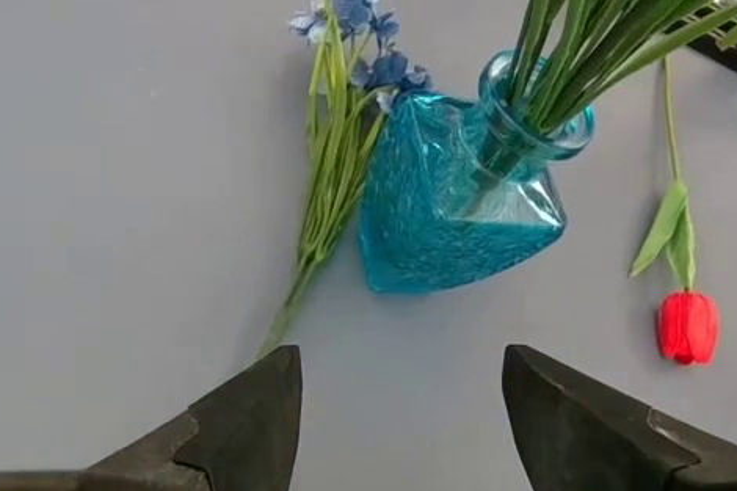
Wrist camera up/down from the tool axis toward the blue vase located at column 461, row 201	up
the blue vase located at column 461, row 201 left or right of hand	right
